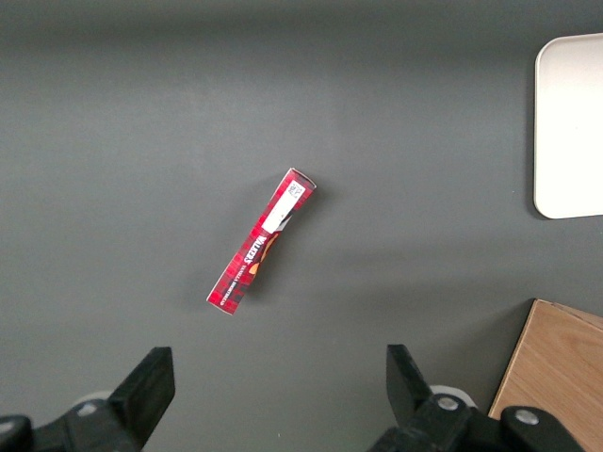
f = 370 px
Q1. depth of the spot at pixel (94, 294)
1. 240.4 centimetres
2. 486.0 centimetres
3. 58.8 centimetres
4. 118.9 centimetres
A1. 3.

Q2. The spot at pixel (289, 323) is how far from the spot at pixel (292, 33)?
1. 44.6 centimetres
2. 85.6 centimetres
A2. 1.

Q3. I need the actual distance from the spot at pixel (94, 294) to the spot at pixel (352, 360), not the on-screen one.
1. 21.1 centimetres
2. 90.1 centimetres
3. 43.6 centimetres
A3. 3.

